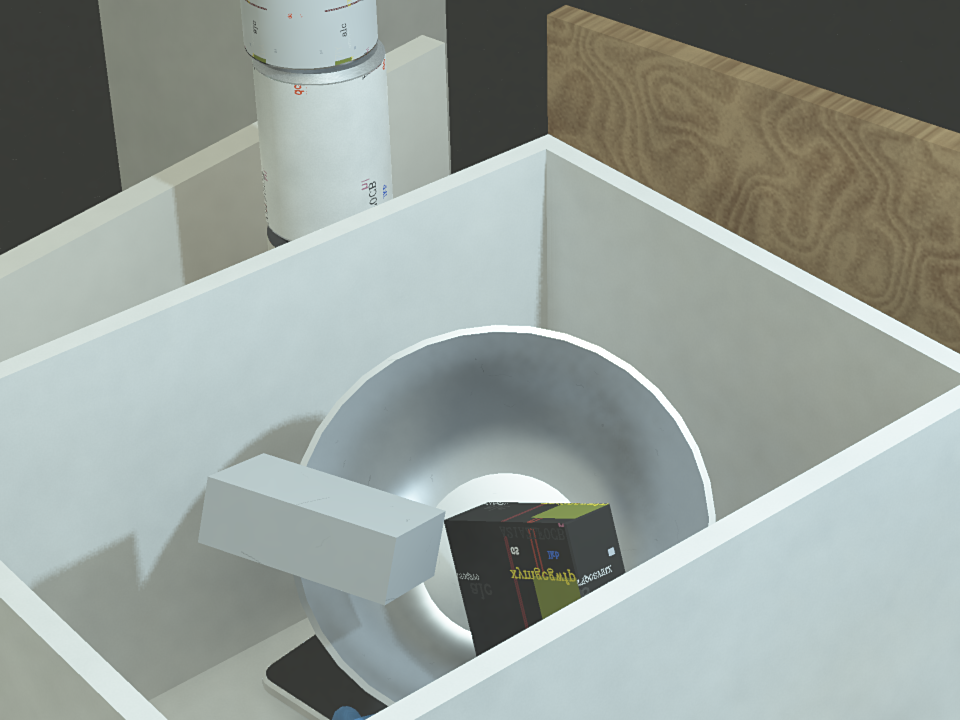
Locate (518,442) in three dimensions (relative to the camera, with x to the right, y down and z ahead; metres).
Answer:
(0.018, 0.039, 1.061)

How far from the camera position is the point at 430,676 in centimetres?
101.2

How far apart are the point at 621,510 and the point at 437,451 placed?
3.57 inches

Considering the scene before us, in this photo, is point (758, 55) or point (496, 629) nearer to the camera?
point (496, 629)

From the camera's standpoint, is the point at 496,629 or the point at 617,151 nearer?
the point at 496,629

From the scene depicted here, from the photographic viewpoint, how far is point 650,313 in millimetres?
1128

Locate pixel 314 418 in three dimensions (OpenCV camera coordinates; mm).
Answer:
(-82, 29, 1120)

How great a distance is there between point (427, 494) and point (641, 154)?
1.630 feet

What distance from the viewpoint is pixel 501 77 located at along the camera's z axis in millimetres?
3360

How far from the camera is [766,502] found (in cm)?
89.6

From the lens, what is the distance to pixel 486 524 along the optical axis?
0.977 metres

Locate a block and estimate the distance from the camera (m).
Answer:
(321, 527), 0.942 m

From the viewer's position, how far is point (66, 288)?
1.307m

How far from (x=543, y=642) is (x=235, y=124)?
1476 mm

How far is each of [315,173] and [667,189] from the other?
0.322m

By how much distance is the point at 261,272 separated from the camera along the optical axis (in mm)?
1056

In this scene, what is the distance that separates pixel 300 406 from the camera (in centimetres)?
111.0

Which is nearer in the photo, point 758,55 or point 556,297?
point 556,297
